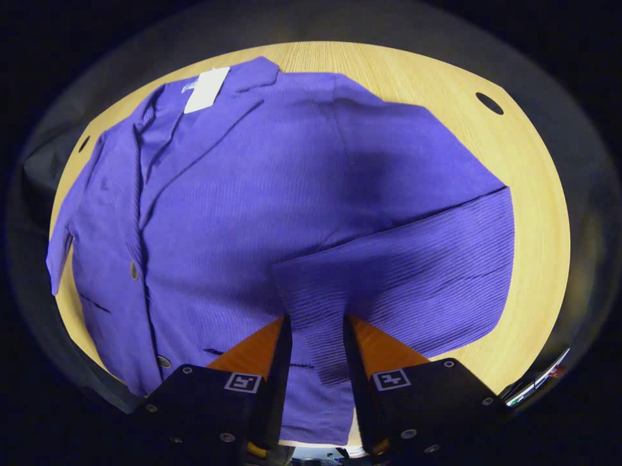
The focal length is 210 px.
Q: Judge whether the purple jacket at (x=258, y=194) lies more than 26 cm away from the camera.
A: no
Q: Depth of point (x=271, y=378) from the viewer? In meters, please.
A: 0.070 m
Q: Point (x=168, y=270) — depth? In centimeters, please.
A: 14.9 cm
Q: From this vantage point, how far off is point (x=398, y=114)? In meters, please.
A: 0.162 m
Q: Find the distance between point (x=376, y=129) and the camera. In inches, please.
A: 6.3 in
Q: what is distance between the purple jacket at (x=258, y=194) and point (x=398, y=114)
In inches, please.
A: 6.4 in
